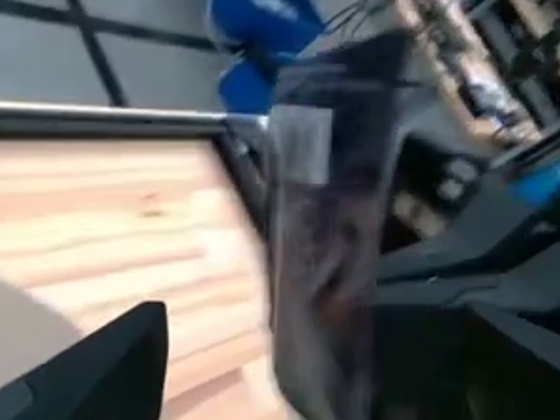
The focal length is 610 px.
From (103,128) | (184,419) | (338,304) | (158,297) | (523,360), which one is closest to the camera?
(523,360)

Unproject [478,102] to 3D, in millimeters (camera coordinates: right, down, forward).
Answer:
(593, -322, 1843)

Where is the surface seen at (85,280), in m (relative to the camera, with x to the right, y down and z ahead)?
(-0.158, 0.057, 0.484)

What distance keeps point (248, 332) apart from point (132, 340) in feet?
1.676

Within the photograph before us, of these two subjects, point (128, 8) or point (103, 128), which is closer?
point (103, 128)

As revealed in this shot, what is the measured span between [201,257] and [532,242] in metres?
0.457

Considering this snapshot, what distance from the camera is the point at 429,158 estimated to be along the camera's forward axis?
21.6 centimetres

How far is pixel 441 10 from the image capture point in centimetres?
208.8

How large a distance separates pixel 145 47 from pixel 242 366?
1874 millimetres

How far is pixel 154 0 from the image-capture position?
2416 millimetres

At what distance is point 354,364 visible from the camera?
0.349 ft

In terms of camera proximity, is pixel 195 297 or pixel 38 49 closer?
pixel 195 297

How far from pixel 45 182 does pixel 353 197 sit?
17.95 inches

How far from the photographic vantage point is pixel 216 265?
1.987 ft

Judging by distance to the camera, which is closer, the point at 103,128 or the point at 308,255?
the point at 308,255

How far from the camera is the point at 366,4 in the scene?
1906 millimetres

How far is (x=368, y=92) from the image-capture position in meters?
0.099

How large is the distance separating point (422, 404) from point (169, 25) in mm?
2438

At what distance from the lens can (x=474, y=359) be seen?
0.099 m

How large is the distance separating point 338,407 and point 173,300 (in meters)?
0.447

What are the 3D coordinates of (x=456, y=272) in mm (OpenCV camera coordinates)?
(44, 16, 155)

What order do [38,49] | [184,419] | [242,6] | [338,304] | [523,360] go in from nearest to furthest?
[523,360] → [338,304] → [184,419] → [38,49] → [242,6]

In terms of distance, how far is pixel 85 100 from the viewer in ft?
6.096
